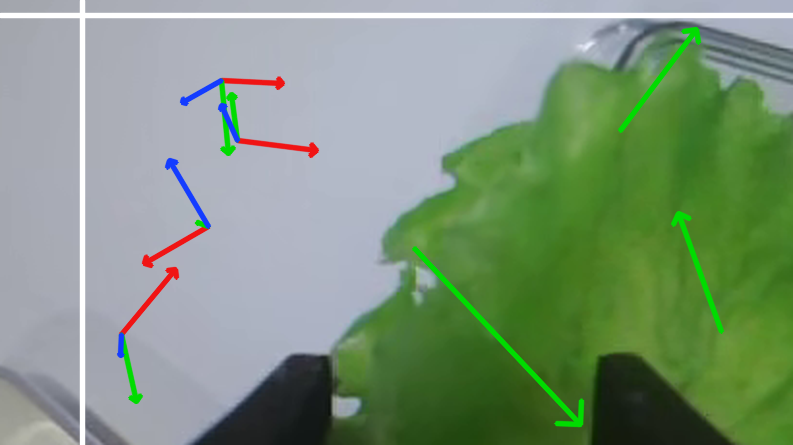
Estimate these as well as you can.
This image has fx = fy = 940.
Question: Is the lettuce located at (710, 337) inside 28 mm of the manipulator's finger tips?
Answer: Nope

